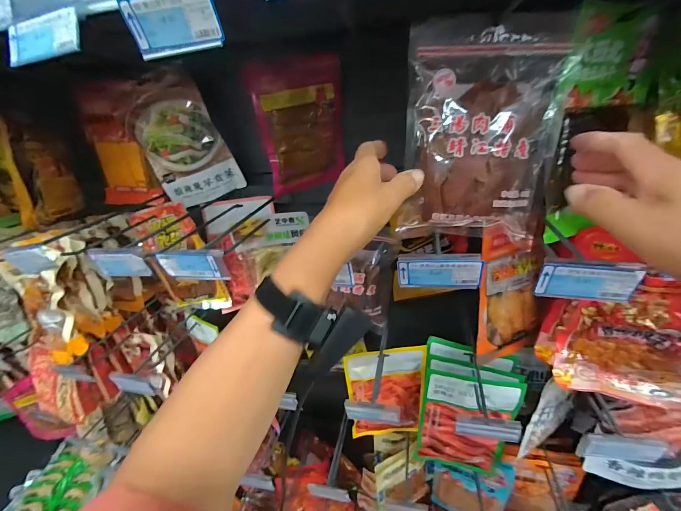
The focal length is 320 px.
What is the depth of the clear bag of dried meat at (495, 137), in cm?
37.1
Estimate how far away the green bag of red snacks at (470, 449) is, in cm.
59.4
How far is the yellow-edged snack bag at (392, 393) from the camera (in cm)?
67.0
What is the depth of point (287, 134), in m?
0.56
